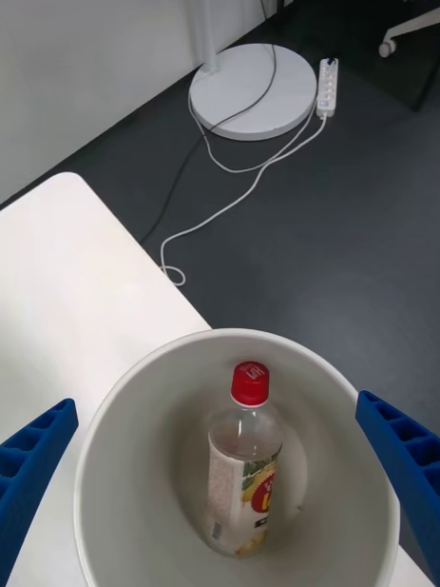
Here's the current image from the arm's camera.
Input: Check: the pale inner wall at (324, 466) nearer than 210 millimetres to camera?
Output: no
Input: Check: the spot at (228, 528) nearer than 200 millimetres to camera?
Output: no
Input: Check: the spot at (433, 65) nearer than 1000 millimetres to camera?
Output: no
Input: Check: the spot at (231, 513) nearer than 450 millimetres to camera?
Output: yes
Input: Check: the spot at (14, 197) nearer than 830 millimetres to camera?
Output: no
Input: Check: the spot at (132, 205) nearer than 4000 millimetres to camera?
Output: yes
